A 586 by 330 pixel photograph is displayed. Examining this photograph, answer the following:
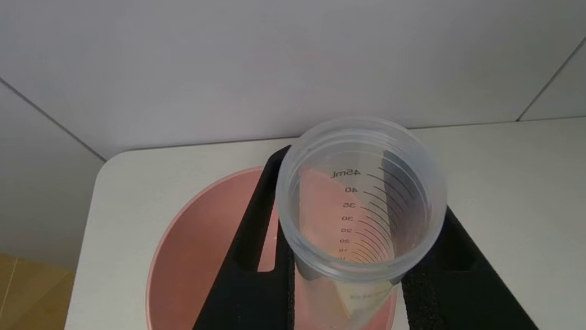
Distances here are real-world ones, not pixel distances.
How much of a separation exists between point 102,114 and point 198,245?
0.135m

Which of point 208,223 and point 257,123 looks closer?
point 208,223

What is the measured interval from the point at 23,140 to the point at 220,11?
237 mm

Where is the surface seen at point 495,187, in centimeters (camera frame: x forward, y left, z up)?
(30.8, -17.8, -1.9)

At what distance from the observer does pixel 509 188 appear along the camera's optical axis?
1.006 feet

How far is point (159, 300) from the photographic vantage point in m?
0.224

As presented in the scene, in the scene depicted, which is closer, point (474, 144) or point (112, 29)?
point (112, 29)

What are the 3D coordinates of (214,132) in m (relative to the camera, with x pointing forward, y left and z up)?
(0.332, 0.070, 0.029)

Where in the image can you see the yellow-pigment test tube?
(360, 209)

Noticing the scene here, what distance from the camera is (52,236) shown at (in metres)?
0.621

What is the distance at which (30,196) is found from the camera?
0.451m

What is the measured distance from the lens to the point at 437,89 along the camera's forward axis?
28.4 centimetres

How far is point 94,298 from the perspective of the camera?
301mm

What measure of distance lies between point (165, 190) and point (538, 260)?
0.323 meters

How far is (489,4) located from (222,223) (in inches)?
8.88

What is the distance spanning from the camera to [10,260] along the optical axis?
3.667ft

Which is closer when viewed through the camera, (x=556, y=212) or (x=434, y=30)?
(x=434, y=30)

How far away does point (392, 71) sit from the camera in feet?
0.866
